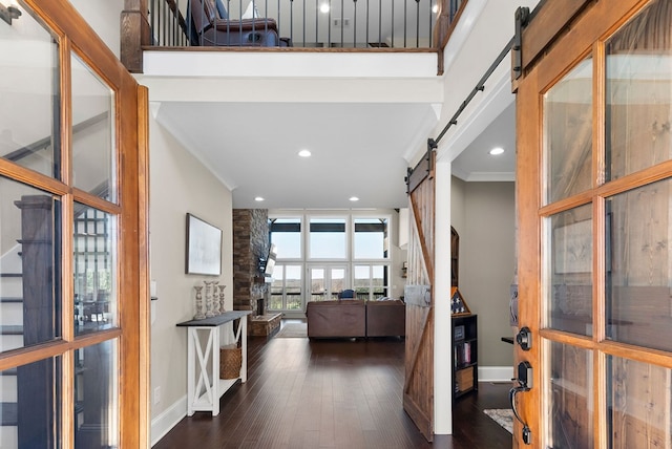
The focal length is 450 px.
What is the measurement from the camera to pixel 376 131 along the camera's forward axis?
3.99 meters

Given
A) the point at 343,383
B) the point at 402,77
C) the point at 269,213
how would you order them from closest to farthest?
the point at 402,77, the point at 343,383, the point at 269,213

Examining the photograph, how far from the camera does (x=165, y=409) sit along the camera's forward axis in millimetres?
3670

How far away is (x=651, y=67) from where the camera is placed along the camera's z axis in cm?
99

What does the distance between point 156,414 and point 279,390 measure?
5.54 ft

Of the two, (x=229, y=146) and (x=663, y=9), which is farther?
(x=229, y=146)

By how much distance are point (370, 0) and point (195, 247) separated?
4.16 metres

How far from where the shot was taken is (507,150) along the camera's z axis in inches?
177

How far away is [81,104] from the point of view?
1.21 metres

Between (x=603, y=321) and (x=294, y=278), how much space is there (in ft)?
42.2

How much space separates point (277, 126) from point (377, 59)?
1024 mm

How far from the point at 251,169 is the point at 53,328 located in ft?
14.5

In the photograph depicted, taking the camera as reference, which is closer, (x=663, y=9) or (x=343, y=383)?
(x=663, y=9)

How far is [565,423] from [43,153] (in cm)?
157

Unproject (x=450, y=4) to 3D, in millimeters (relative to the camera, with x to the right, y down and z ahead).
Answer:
(829, -1586, 3250)

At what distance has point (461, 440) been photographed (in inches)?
136

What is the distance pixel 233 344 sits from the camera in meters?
5.39

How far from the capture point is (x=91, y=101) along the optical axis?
126cm

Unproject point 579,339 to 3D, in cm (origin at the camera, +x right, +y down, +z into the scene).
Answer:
(66, 31, 122)

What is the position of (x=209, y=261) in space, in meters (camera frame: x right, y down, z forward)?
(-1.42, 0.42, 5.06)

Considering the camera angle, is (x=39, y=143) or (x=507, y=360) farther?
(x=507, y=360)

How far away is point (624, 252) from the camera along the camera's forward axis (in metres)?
1.07

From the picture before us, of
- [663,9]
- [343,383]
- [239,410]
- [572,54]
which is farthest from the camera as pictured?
[343,383]
